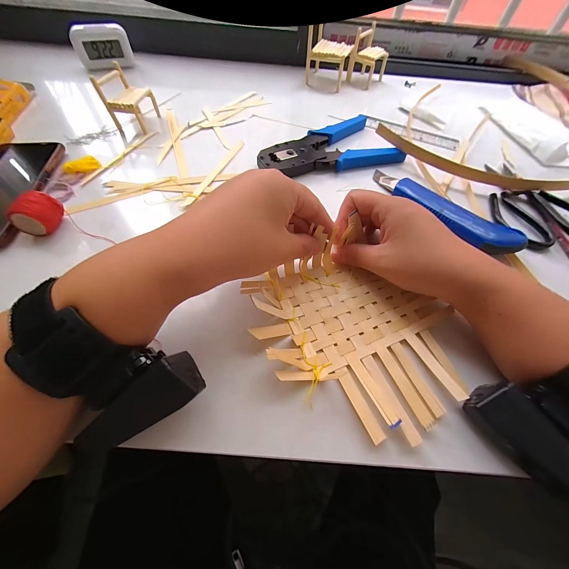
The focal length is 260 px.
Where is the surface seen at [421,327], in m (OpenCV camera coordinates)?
(0.118, 0.037, 0.227)

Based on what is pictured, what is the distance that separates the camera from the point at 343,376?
7.93 inches

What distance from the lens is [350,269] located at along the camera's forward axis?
0.852 feet

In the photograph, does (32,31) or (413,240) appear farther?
(32,31)

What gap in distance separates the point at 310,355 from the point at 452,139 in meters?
0.404

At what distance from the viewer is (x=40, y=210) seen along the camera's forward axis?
0.246 metres

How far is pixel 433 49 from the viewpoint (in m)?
0.507

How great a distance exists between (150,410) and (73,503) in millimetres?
1019

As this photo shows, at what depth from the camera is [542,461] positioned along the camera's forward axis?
160 millimetres

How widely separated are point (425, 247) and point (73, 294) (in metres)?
0.230

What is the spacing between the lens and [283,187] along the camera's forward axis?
172 millimetres

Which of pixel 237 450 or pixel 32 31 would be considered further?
pixel 32 31

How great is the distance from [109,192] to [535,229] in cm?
48.1

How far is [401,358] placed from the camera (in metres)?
0.213

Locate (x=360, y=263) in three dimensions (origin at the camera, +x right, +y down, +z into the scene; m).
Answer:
(0.069, -0.019, 0.239)

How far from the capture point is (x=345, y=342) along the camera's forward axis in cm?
21.8

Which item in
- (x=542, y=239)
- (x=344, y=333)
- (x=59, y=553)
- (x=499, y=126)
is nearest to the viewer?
(x=344, y=333)

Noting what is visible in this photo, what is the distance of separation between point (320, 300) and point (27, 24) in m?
0.814

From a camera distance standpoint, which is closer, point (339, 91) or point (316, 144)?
point (316, 144)

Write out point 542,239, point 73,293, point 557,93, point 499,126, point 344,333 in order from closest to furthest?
point 73,293
point 344,333
point 542,239
point 499,126
point 557,93

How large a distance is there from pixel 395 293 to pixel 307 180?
180 millimetres

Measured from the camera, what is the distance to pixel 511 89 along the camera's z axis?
0.496 m

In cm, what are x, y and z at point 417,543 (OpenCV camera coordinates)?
(22.0, 43.0, 43.8)
